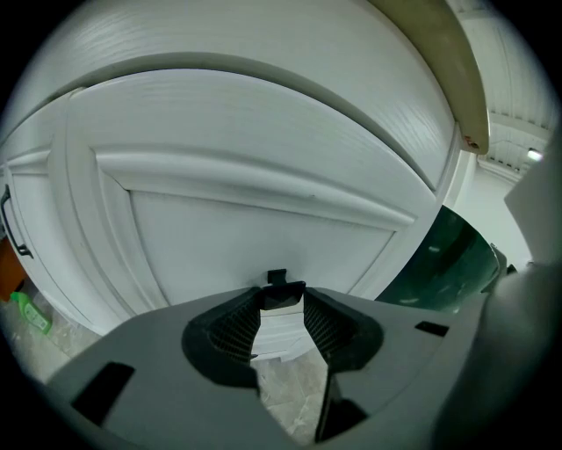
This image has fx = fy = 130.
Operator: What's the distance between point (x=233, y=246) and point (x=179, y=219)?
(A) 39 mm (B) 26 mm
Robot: A
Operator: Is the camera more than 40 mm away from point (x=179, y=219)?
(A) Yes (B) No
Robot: A
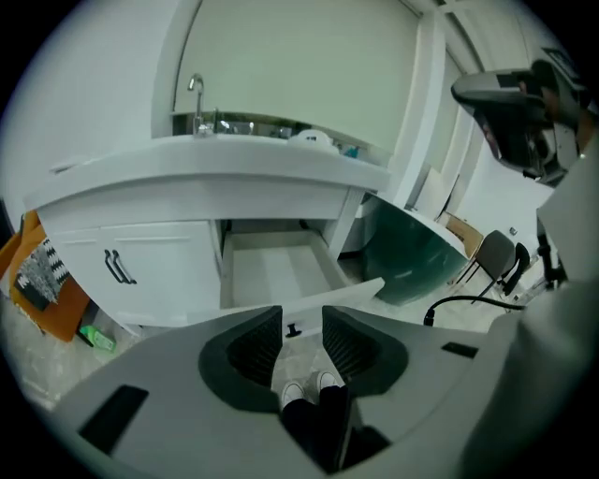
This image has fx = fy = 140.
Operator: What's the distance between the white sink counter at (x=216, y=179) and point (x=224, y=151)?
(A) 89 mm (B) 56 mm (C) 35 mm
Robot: B
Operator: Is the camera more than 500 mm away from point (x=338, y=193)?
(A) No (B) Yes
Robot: A
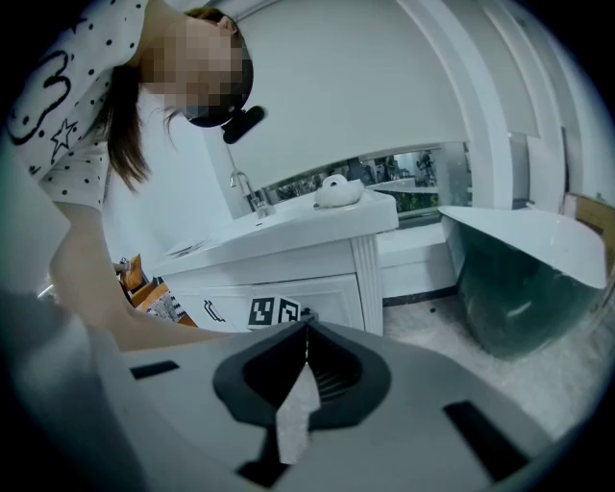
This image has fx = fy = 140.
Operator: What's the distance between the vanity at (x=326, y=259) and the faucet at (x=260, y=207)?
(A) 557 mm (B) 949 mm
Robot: A
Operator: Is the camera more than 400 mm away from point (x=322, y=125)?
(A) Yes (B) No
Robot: A
